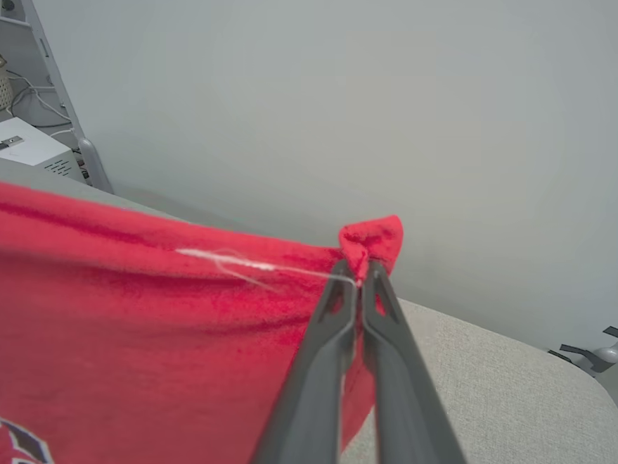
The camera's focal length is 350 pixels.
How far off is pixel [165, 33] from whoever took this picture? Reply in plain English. Pixel [165, 33] sits 0.565 m from the camera.
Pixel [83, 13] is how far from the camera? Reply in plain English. The distance between the lens and pixel [83, 13] is 0.616 m.
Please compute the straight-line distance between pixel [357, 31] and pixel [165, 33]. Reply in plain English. Taking depth into account, pixel [357, 31] and pixel [165, 33] are 0.321 m apart.
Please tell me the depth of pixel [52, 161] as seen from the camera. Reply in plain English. The z-distance from the camera to pixel [52, 161] is 0.937 m.
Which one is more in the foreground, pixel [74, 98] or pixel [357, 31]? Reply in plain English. Weighing pixel [74, 98] against pixel [357, 31] for camera distance, the nearer is pixel [357, 31].
